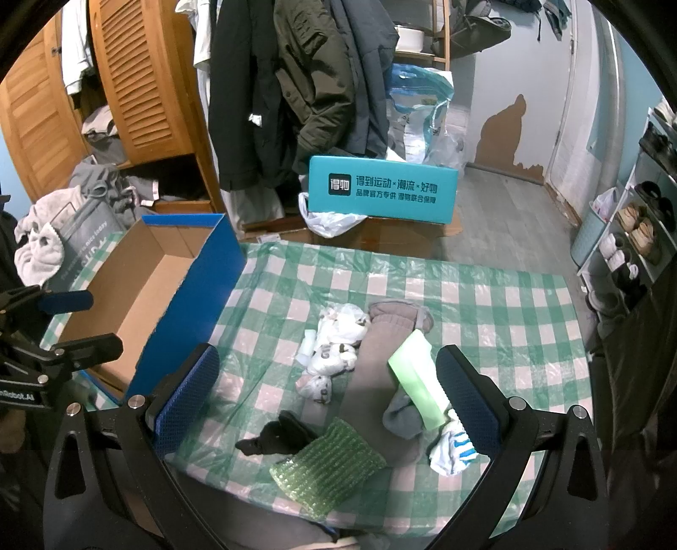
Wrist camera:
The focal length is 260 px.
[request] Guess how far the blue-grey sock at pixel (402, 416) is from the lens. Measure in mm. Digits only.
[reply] 221
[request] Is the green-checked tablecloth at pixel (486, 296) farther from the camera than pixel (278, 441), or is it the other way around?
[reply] green-checked tablecloth at pixel (486, 296)
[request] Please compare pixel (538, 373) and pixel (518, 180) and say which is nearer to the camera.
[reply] pixel (538, 373)
